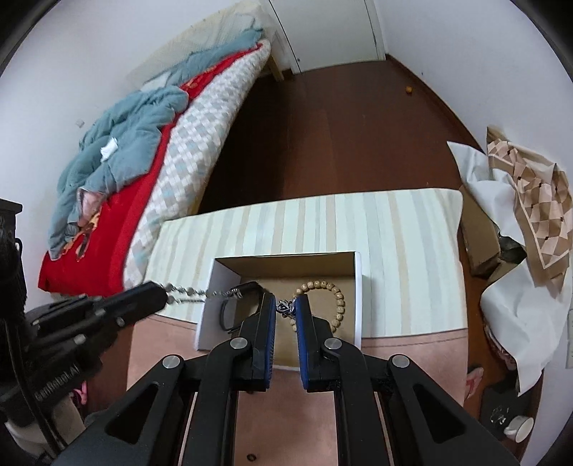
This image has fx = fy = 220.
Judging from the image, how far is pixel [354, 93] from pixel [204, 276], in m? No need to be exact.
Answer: The direct distance between pixel [354, 93] and pixel [204, 276] works out to 1.54 meters.
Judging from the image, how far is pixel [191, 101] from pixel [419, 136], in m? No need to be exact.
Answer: The direct distance between pixel [191, 101] and pixel [419, 136] works out to 1.13 meters.
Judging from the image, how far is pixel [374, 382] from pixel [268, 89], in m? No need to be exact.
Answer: The direct distance between pixel [374, 382] and pixel [268, 89] works out to 2.16 meters.
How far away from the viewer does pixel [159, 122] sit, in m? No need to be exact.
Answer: The z-distance from the camera to pixel [159, 122] is 0.60 meters.
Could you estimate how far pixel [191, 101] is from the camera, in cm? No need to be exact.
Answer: In this image, the depth of pixel [191, 101] is roughly 77 centimeters.
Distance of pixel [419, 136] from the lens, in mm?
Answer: Relative to the camera, pixel [419, 136] sits at a depth of 891 millimeters.
